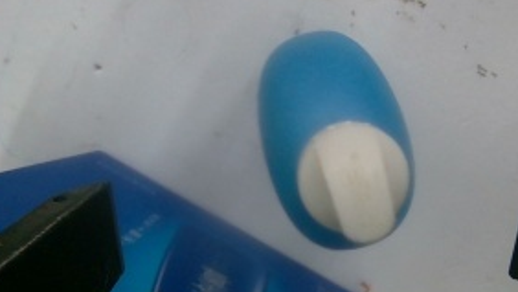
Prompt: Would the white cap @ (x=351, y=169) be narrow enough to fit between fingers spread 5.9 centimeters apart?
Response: yes

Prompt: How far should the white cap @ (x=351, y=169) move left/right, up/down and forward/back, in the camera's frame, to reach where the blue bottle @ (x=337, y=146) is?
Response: 0.3 centimeters left, 0.7 centimeters up, 0.4 centimeters forward

